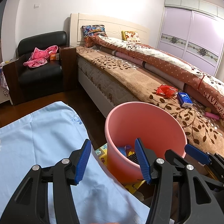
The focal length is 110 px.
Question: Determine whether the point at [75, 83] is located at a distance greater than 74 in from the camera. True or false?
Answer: false

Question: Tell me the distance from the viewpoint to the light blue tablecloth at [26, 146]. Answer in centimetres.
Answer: 18.8

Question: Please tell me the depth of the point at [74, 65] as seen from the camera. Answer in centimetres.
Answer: 108.6

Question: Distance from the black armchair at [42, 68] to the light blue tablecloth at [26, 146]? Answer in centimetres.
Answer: 108.2

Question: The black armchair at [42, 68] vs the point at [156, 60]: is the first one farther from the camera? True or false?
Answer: true

